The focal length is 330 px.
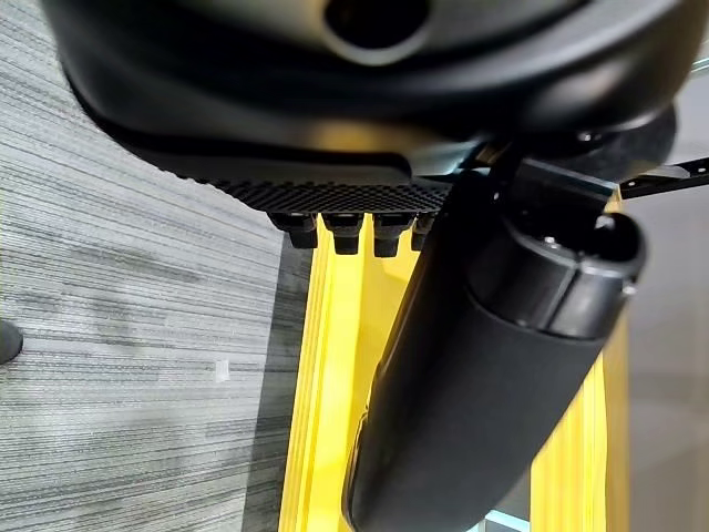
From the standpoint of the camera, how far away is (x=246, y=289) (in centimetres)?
67.1

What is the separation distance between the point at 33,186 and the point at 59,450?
0.36 meters

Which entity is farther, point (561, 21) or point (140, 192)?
point (140, 192)

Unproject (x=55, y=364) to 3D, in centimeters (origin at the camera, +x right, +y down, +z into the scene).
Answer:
(-43.3, 11.8, 45.4)

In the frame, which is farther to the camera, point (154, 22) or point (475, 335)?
point (475, 335)

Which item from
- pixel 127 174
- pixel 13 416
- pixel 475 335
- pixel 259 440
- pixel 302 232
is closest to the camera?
pixel 475 335

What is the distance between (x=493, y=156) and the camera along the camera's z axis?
60 millimetres

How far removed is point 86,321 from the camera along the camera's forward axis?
482mm

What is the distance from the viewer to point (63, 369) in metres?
0.46

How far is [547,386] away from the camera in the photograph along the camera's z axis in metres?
0.07

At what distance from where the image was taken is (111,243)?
0.51 metres

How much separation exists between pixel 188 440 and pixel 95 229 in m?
0.37

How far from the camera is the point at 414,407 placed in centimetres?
7.3

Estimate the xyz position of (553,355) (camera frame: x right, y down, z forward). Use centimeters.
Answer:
(3.3, 1.4, 6.2)

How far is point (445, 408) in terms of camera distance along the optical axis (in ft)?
0.23

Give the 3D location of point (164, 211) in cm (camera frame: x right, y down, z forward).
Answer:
(-35.1, -11.3, 56.6)

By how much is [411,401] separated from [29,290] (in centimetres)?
58.8

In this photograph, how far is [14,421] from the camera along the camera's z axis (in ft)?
1.37

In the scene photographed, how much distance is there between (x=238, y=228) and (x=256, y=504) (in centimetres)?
55.0

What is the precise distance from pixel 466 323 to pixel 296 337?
73.1cm

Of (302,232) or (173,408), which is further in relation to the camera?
(173,408)

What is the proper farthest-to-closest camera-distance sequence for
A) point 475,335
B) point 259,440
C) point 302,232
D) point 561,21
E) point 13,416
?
point 259,440 → point 13,416 → point 302,232 → point 475,335 → point 561,21

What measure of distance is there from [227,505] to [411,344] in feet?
2.44
